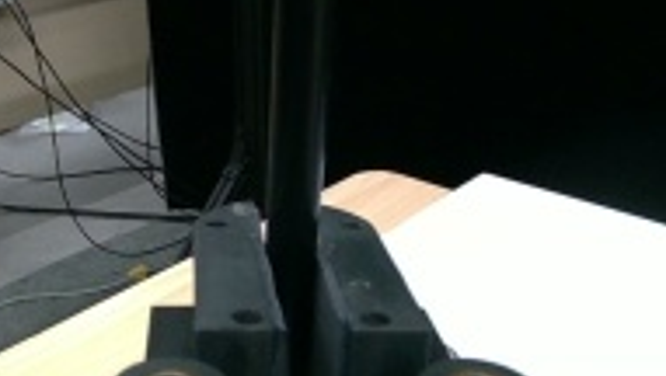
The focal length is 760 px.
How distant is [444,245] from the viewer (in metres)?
0.46

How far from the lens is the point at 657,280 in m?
0.40

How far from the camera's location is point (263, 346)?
7.4cm

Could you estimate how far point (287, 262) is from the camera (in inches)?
3.62

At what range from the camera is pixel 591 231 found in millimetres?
447

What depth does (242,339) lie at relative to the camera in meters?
0.07

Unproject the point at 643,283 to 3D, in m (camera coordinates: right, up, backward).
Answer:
(0.149, -0.047, -0.396)

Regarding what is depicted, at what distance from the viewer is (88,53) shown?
1471 mm

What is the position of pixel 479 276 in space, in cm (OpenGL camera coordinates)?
(7.7, -4.8, -42.3)

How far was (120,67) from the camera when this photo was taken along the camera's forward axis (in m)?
1.53

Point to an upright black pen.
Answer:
(291, 113)
